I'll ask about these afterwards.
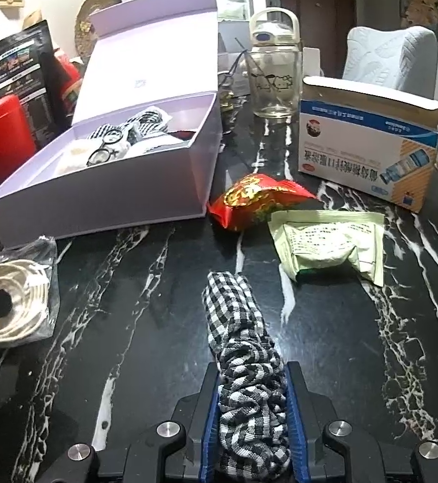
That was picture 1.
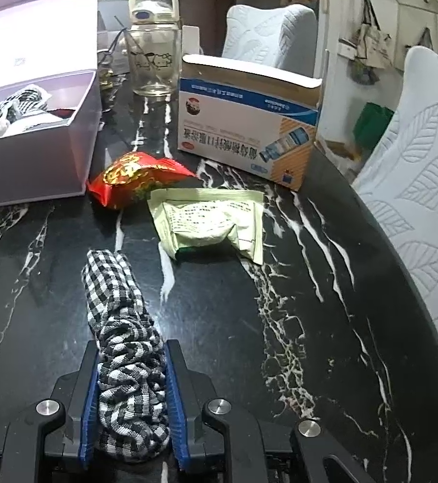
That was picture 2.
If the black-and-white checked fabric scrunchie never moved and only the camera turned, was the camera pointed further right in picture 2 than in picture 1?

yes

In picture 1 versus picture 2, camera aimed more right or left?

left

